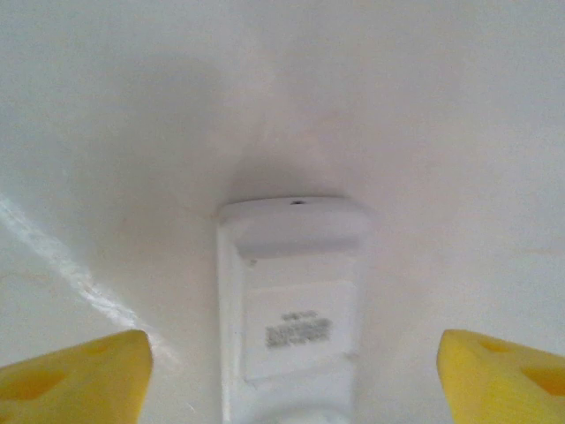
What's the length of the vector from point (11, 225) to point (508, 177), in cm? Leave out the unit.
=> 19.3
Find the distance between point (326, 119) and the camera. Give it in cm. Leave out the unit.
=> 12.3
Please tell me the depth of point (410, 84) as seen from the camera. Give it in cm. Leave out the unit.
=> 12.7
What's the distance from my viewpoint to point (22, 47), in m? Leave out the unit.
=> 0.092
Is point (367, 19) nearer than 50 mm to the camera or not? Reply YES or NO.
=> NO
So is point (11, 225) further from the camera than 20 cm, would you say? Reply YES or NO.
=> NO
